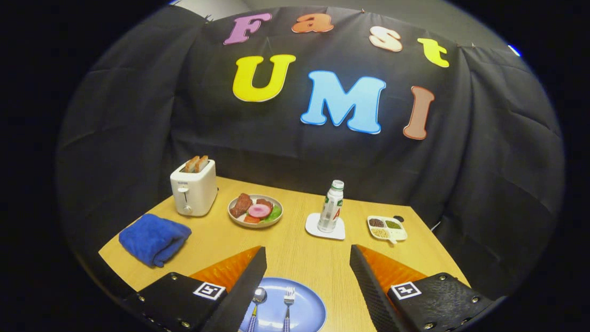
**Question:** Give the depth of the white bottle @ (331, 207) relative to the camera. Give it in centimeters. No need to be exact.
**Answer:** Its depth is about 51 centimeters.

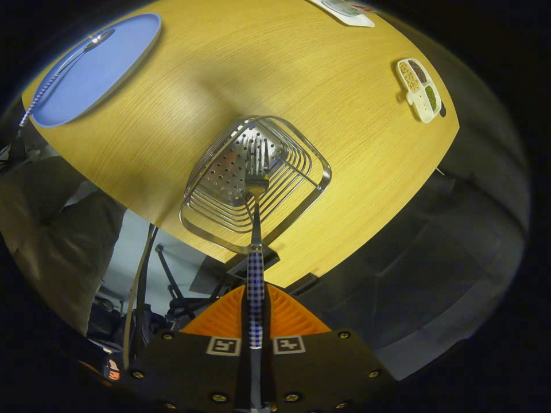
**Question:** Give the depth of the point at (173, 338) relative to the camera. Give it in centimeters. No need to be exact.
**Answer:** Its depth is about 5 centimeters.

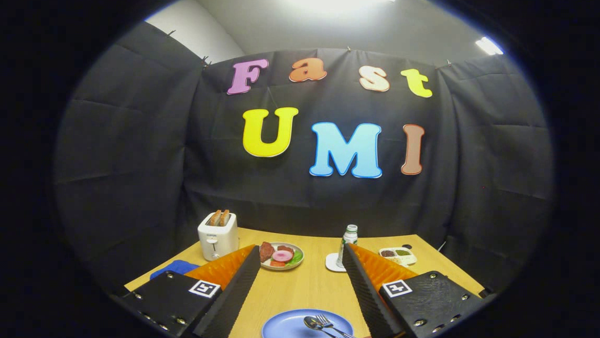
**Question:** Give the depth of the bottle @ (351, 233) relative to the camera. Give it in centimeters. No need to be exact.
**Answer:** Its depth is about 52 centimeters.

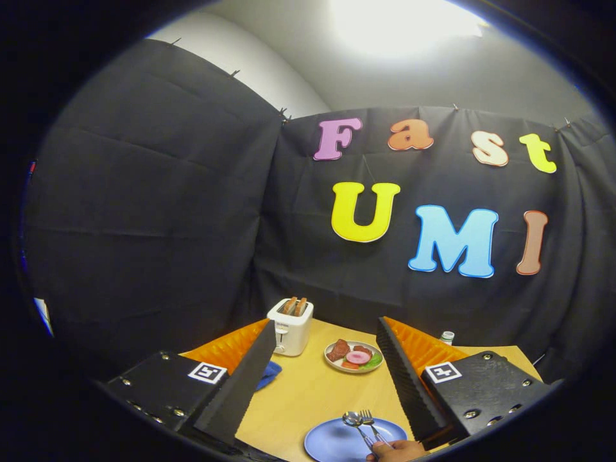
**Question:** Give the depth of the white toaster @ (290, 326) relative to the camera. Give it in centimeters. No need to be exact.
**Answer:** Its depth is about 55 centimeters.

